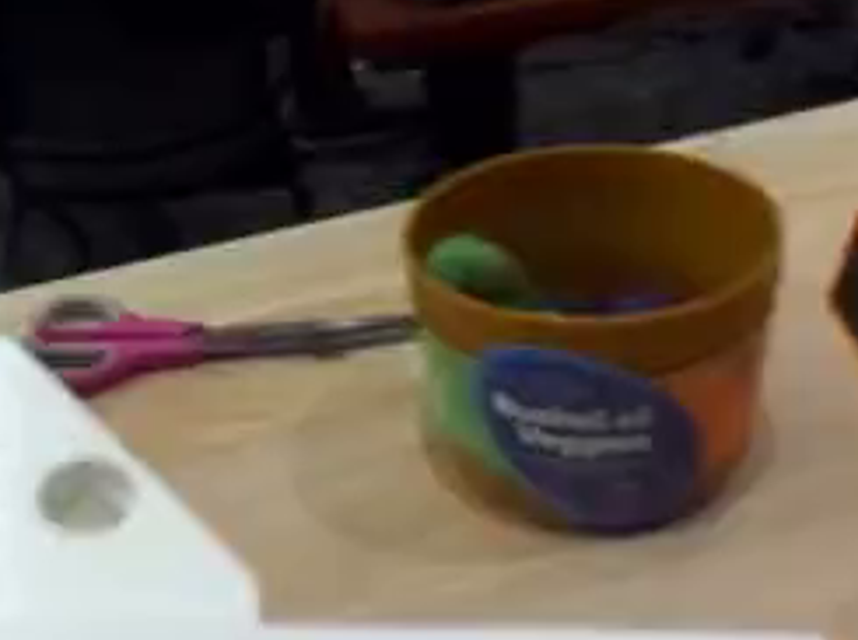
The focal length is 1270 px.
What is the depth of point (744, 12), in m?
3.662
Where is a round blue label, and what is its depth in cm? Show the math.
Position in the image: (597, 435)
Endpoints: (495, 438), (698, 438)
Size in pixels = 698 - 495 = 203 px
True size ~ 6.9 cm
Depth = focal length * true size / size in pixels = 1270 * 6.9 / 203 = 43.2 cm
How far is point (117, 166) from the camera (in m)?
2.021
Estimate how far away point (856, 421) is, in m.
0.506
